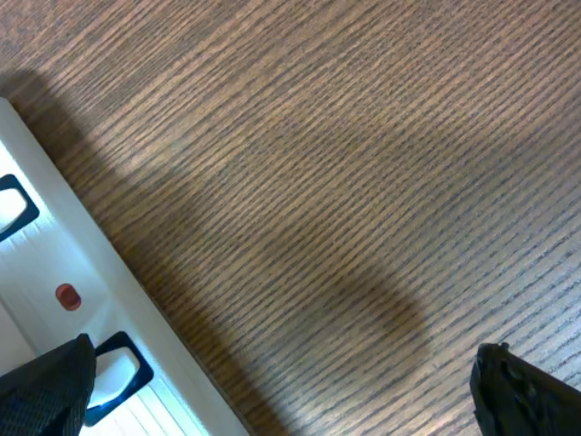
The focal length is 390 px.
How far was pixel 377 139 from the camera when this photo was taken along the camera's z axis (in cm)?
11.6

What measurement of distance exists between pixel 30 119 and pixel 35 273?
0.186 ft

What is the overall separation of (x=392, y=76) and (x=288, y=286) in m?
0.07

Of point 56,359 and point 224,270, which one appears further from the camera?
point 224,270

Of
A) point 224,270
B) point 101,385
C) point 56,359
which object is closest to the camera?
point 56,359

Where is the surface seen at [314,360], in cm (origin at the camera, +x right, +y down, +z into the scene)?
(0.7, 4.2, 11.7)

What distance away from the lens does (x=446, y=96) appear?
4.48 inches

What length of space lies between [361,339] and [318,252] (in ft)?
0.09

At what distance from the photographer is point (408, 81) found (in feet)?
0.38

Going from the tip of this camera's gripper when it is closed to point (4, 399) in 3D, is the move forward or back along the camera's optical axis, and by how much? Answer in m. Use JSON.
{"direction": "back", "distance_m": 0.030}

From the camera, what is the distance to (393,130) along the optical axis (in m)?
0.12

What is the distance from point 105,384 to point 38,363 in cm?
2.8

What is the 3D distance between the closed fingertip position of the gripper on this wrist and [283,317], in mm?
24

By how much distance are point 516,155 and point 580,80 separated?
2.7 centimetres

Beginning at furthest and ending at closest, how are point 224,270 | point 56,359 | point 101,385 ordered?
point 224,270
point 101,385
point 56,359

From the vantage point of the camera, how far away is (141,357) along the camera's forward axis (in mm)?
103

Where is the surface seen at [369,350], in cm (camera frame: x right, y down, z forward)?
(2.3, 3.9, 11.5)

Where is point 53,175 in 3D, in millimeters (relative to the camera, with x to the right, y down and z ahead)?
(-73, -13, 119)

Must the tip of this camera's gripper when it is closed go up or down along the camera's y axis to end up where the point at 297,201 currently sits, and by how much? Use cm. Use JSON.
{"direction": "up", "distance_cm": 4.0}

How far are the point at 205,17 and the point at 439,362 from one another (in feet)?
0.41

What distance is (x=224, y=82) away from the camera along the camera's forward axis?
0.398 ft

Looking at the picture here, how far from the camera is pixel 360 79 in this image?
117 millimetres

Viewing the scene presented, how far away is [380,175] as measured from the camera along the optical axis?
116mm

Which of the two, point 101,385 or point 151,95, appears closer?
point 101,385

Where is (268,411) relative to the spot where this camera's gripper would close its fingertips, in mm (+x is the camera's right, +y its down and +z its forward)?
(-5, 24, 23)

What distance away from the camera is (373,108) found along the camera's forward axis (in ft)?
0.38
